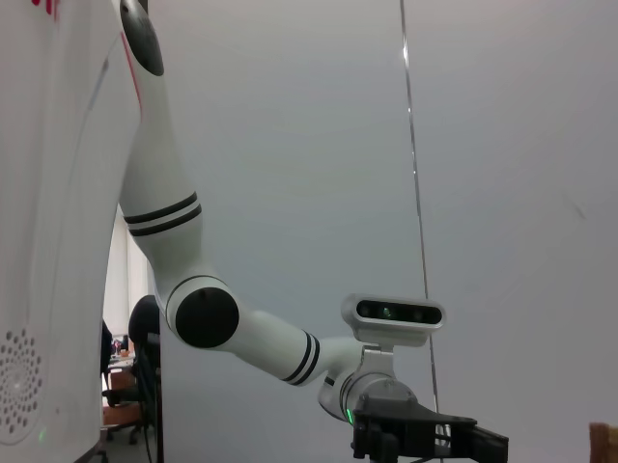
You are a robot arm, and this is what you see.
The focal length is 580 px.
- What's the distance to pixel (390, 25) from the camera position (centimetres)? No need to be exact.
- About 87 cm.
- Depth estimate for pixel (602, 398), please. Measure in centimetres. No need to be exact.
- About 81 cm.
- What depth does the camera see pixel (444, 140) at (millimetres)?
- About 857 mm.
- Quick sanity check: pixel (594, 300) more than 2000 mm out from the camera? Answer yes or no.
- No.
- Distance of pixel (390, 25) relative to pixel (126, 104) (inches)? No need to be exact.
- About 23 in.
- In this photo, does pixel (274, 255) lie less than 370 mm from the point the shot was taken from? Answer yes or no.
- No.
